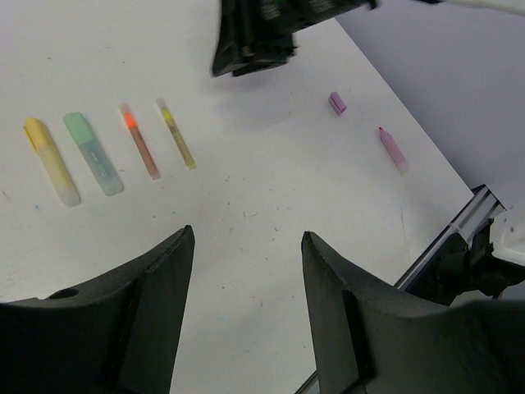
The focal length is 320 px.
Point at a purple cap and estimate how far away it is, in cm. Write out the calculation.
Pixel: (337, 102)
Edges: (331, 94), (342, 112)
Apparent span = sqrt((342 - 331)^2 + (112 - 94)^2) = 21 px
Physical span ≈ 4.2 cm
Distance from the camera = focal length * physical span / apparent span = 320 * 4.2 / 21 = 64.0 cm
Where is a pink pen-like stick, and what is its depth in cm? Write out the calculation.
Pixel: (393, 148)
Edges: (380, 127), (405, 171)
Apparent span = sqrt((405 - 380)^2 + (171 - 127)^2) = 51 px
Physical span ≈ 10.2 cm
Distance from the camera = focal length * physical span / apparent span = 320 * 10.2 / 51 = 64.0 cm
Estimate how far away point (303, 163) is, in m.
0.541
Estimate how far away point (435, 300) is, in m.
0.519
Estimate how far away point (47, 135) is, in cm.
39.1
